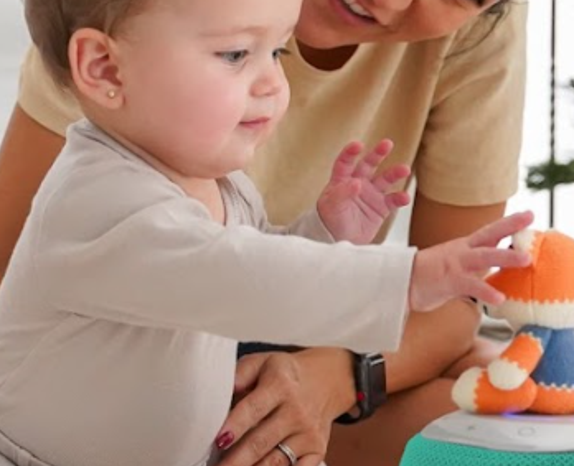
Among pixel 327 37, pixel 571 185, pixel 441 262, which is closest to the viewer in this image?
pixel 441 262

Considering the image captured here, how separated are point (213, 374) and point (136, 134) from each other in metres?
0.19

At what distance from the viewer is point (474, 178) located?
141 cm

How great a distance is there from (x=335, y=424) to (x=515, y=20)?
0.41 m

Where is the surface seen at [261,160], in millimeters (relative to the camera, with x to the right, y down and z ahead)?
(-24, -69, 1408)

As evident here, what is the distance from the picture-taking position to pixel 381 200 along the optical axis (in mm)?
1175

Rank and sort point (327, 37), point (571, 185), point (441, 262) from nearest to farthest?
point (441, 262)
point (327, 37)
point (571, 185)

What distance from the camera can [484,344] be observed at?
155 centimetres

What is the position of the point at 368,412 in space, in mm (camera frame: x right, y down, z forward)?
(73, 162, 1353)

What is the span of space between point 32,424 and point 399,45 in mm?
515

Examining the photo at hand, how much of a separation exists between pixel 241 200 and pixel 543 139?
2.11 meters

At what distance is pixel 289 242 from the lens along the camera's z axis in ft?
2.99

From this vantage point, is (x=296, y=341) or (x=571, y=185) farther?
(x=571, y=185)

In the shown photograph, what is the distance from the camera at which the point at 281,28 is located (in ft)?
3.32

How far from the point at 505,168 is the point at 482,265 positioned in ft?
1.83

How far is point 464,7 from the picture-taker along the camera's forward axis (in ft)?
3.85

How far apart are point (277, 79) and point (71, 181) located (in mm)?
158

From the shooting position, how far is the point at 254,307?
0.91m

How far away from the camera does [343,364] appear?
1.31m

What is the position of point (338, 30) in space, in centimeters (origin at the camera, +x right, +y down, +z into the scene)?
(4, -17, 123)

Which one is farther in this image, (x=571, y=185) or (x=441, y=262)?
(x=571, y=185)

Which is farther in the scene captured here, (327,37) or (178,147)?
(327,37)

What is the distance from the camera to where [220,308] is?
919 mm
